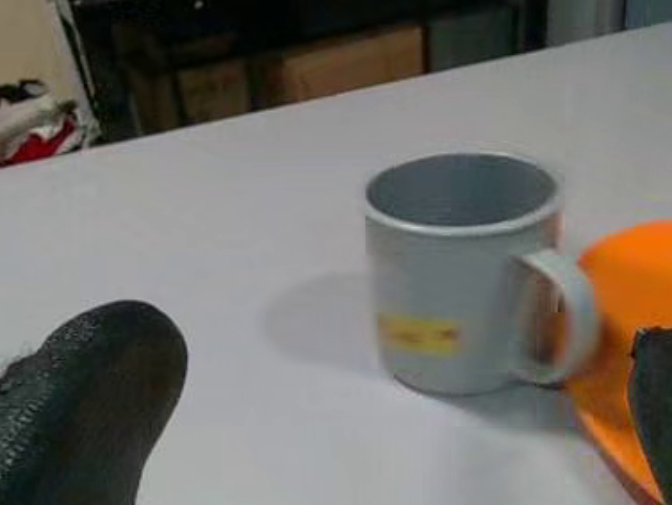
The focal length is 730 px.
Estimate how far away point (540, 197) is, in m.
0.301
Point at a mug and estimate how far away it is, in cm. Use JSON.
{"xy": [469, 270], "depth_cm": 27.3}
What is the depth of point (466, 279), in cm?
27.5
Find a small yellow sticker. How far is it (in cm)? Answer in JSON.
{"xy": [421, 336], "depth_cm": 29.8}
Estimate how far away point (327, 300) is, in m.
0.387
